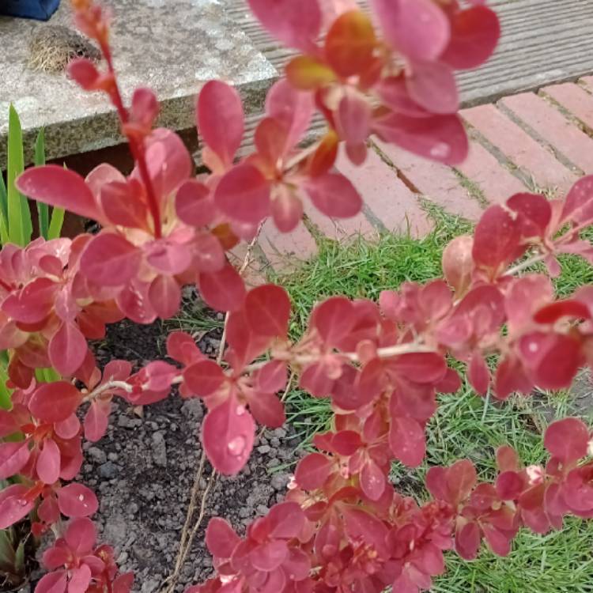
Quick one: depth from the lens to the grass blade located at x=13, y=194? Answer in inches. 38.0 inches
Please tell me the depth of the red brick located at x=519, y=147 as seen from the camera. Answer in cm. 158.2 centimetres
